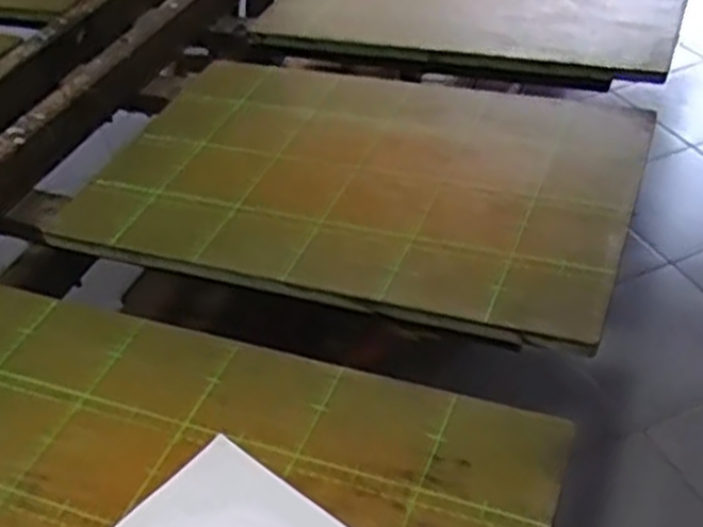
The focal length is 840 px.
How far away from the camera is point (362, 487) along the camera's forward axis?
0.63m

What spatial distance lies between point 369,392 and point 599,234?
11.59 inches

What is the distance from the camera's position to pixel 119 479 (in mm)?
649

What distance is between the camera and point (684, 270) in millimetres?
2097

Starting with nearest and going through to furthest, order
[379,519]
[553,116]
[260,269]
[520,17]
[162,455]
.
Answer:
[379,519] → [162,455] → [260,269] → [553,116] → [520,17]

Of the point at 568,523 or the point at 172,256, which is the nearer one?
the point at 172,256

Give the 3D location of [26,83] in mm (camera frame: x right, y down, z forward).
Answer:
(-441, -243, 1151)

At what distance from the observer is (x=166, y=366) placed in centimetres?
73.8

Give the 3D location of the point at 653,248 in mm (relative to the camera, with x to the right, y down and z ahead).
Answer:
(788, -39, 2198)

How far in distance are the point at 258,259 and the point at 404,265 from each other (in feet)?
0.48

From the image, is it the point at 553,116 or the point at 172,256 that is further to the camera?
the point at 553,116

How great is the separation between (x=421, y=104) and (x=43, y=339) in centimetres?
52.5

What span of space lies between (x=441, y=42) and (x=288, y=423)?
783mm

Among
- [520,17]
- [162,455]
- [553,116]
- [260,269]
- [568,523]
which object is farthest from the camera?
[568,523]

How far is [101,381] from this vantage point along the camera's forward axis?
0.73 m

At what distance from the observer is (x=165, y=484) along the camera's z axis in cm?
63.9

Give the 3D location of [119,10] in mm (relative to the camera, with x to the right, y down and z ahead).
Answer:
(-357, -390, 1315)

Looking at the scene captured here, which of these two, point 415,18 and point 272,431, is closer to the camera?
point 272,431

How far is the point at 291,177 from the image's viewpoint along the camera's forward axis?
0.97m

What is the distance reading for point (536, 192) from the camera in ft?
2.88

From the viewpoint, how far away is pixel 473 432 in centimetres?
65.3

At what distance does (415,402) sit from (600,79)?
2.029ft

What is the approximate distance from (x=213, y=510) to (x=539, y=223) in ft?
1.42
